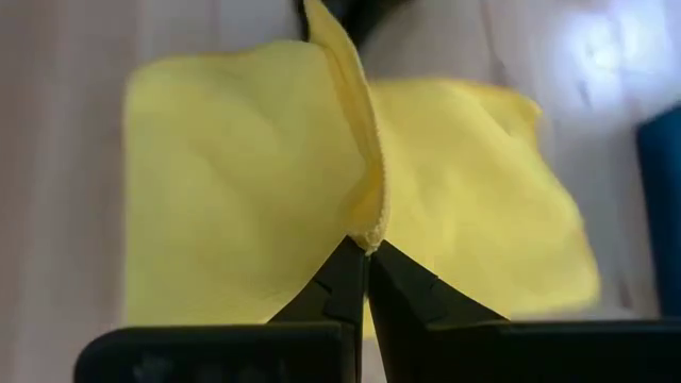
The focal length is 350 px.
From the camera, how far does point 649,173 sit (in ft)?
0.810

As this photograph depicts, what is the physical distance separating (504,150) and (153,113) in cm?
20.5

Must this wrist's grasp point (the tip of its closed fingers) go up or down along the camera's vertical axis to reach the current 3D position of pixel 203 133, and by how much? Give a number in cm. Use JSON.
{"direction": "up", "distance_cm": 5.0}

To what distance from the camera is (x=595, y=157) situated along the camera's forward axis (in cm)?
25.0

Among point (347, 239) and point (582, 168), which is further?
point (582, 168)

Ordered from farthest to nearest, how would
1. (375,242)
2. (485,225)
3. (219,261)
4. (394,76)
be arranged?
(394,76), (485,225), (219,261), (375,242)

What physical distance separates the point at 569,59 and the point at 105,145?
1.075 feet

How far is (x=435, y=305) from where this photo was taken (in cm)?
6.4

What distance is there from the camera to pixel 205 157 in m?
0.184

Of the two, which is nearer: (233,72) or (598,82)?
(233,72)

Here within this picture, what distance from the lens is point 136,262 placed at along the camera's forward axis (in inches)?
6.88

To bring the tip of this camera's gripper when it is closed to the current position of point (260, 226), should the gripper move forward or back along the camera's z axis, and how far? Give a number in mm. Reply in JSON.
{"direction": "forward", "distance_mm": 72}

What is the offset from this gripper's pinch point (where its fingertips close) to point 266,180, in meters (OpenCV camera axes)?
(-0.049, -0.025, 0.076)

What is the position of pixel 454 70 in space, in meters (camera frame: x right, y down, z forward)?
(0.082, -0.086, 0.245)

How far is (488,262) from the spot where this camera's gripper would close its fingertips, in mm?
122

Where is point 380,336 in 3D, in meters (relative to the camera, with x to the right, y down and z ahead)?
(0.011, 0.037, 0.089)

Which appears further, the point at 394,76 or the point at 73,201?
the point at 394,76

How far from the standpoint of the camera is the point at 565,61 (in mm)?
263

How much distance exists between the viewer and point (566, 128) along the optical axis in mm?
251

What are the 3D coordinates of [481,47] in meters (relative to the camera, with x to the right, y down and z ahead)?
(0.105, -0.106, 0.253)

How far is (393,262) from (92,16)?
0.242m

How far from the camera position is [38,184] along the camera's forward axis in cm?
18.7

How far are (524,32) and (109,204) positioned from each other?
307 mm

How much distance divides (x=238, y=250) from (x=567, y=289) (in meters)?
0.190

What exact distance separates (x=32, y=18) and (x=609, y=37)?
0.405 metres

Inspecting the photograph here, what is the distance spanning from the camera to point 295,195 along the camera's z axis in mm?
184

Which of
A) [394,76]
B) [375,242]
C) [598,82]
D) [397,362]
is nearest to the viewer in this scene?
[397,362]
